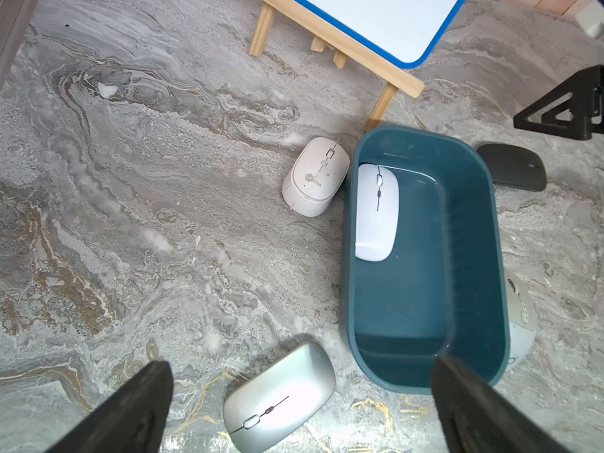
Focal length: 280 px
**If something were placed exactly halfway between the silver mouse at (269,407) and the white mouse at (379,190), would it appear to the right of the silver mouse at (269,407)?**
Yes.

**Suppose I mirror this picture across its horizontal axis. Would the dark teal storage box at (423,305) then appear on the right or left?**
Right.

**Someone faces the lens and wants the silver mouse at (269,407). Starting from the white mouse at (379,190), which way should they reach, their left or right?**
Right.

